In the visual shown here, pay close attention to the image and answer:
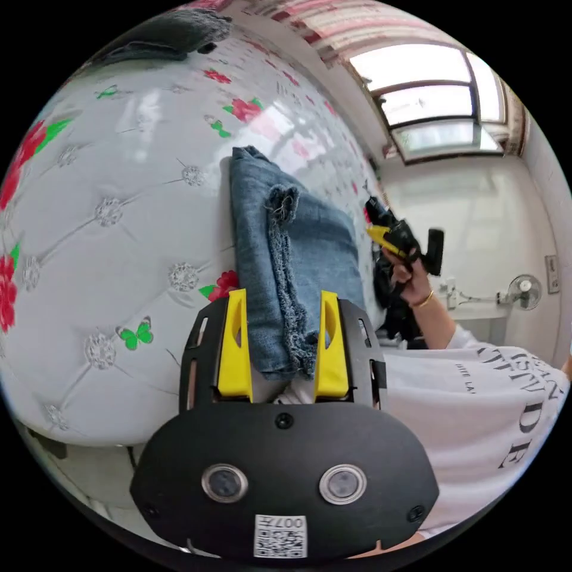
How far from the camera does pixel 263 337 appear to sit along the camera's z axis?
0.556ft

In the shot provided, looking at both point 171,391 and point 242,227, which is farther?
point 242,227

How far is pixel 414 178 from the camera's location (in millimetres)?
1331

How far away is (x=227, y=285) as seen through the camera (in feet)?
0.606

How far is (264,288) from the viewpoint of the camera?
0.174m

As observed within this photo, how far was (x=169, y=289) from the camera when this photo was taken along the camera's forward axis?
5.38 inches

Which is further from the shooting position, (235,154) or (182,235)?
(235,154)

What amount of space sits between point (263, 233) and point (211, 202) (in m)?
0.076

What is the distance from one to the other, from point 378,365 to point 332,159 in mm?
688

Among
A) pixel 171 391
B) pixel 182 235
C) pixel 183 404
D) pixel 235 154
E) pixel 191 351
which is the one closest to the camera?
pixel 183 404

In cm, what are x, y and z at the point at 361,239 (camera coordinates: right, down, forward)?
(28.7, -19.7, 59.1)

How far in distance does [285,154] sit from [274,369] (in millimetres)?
395

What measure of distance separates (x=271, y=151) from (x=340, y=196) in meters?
0.306

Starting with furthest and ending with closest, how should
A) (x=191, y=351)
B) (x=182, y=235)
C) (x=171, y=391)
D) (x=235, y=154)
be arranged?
(x=235, y=154), (x=182, y=235), (x=171, y=391), (x=191, y=351)

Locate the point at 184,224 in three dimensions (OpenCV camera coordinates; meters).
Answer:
(-0.109, -0.069, 0.150)

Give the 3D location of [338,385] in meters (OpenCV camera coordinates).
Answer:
(0.022, 0.040, 0.062)

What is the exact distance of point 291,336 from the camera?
0.174m

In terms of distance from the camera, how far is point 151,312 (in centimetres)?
12.1

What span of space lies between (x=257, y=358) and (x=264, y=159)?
26.6cm

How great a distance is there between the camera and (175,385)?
123mm

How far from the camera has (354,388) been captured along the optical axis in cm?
6.2

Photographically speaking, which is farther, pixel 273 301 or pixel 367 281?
pixel 367 281
